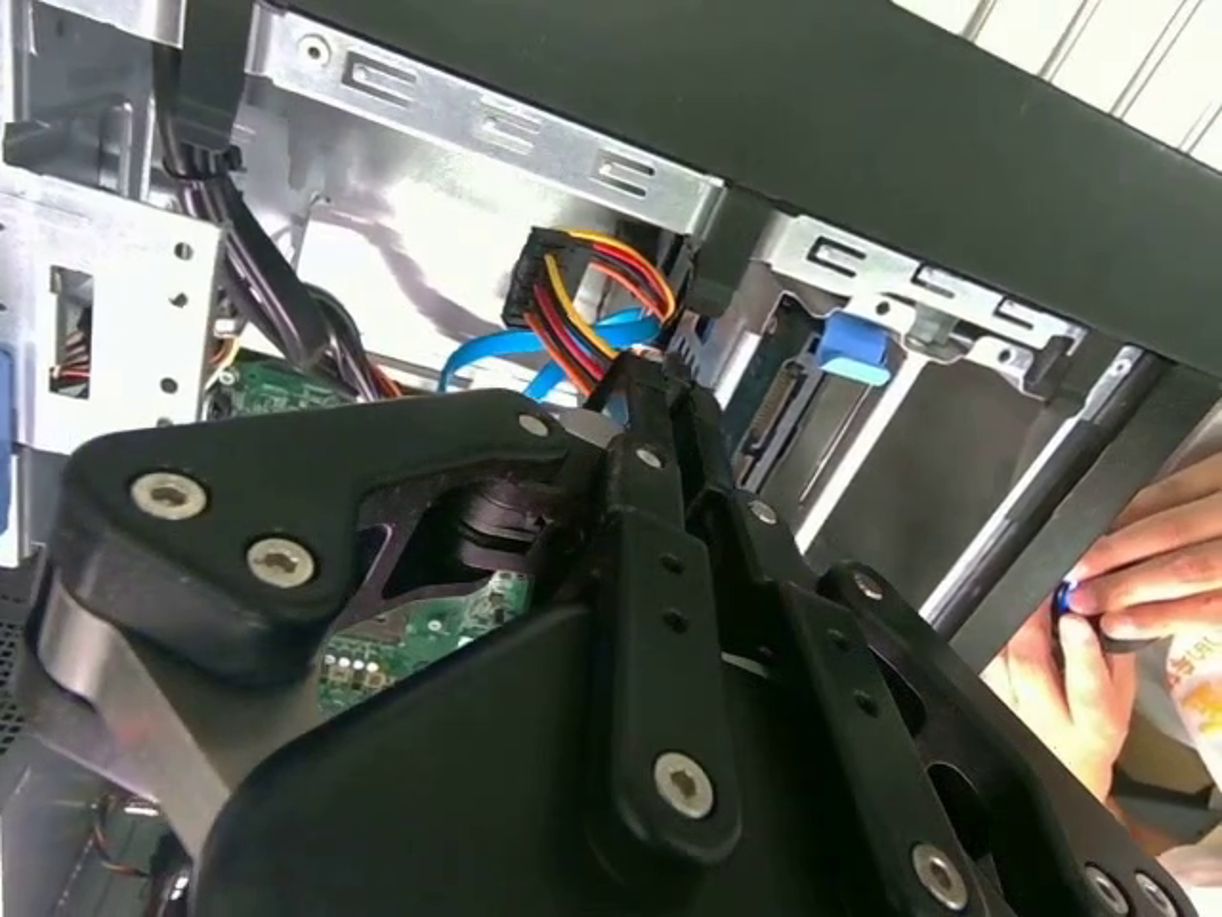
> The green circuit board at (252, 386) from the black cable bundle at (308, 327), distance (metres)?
roughly 0.14 metres
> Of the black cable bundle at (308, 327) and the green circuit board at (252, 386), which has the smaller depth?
the black cable bundle
